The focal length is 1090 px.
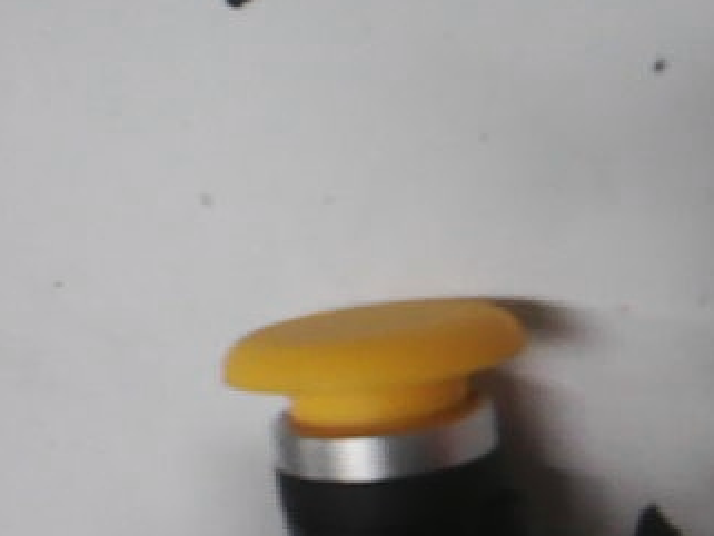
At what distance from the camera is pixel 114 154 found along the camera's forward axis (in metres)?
0.178

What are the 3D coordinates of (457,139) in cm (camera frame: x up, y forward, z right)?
(1.8, 15.3, 1.4)

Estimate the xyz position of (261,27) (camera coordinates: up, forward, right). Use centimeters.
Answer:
(3.6, 16.5, -1.4)

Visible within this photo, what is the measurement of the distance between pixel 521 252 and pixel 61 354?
0.272 ft

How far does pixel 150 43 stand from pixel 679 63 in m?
0.080

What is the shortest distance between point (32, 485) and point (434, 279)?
0.085 meters

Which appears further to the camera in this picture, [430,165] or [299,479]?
[430,165]

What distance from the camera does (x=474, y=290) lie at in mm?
154

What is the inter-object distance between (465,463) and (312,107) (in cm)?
5.9

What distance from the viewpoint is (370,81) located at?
0.158 meters

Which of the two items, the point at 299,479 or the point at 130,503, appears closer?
the point at 299,479

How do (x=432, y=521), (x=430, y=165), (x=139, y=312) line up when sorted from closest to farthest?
(x=432, y=521) → (x=430, y=165) → (x=139, y=312)

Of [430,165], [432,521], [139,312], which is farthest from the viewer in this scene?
[139,312]

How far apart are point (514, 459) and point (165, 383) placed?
59 millimetres

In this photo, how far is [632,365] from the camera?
14.5 centimetres

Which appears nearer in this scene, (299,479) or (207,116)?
(299,479)

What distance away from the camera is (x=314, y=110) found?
0.532ft

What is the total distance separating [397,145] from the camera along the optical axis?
157 mm

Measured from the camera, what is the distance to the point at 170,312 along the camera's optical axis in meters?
0.176

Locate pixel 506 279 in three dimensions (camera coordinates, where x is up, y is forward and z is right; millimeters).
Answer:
(-2, 152, 20)

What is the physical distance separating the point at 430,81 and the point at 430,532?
0.204ft

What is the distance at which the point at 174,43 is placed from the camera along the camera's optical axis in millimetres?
172

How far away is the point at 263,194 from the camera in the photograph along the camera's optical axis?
167 millimetres
